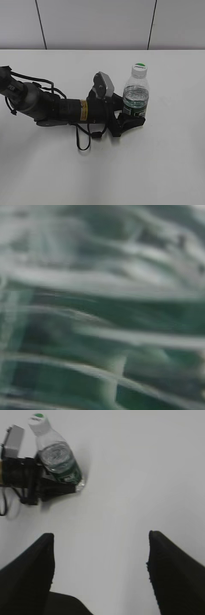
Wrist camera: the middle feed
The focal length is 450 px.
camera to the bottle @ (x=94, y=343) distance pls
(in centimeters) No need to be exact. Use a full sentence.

The estimated depth of the bottle @ (x=94, y=343) from the camera is 20 cm.

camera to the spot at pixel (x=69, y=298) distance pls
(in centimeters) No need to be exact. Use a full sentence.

The estimated depth of the spot at pixel (x=69, y=298) from the camera is 22 cm.

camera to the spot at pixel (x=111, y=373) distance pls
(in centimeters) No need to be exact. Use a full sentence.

The estimated depth of the spot at pixel (x=111, y=373) from the camera is 19 cm.

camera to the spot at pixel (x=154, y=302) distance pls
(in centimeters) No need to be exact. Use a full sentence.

The estimated depth of the spot at pixel (x=154, y=302) from the camera is 24 cm.

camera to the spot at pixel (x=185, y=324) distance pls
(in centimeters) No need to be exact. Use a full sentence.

The estimated depth of the spot at pixel (x=185, y=324) from the camera is 23 cm.

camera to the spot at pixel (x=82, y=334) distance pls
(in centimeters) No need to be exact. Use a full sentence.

The estimated depth of the spot at pixel (x=82, y=334) from the camera is 21 cm.

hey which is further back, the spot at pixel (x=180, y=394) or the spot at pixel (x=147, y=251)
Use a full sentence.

Of the spot at pixel (x=180, y=394) and the spot at pixel (x=147, y=251), the one sitting further away is the spot at pixel (x=147, y=251).

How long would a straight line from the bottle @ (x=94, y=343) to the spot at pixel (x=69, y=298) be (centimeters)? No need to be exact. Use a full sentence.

A string stretched from the bottle @ (x=94, y=343) to the spot at pixel (x=69, y=298) would measure 3 cm.

